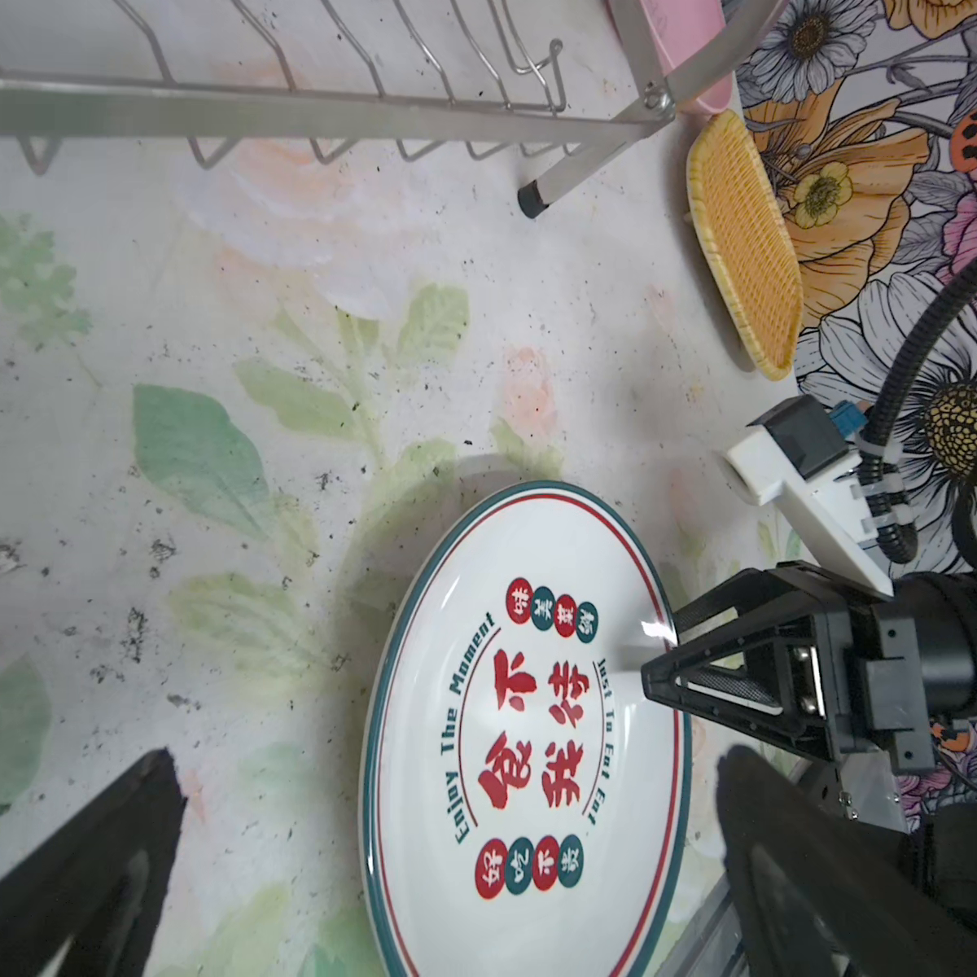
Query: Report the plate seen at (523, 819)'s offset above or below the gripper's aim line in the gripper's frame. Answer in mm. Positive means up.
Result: -132
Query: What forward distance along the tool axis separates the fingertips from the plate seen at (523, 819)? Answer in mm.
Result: 79
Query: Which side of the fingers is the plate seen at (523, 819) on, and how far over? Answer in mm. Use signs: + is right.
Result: 31
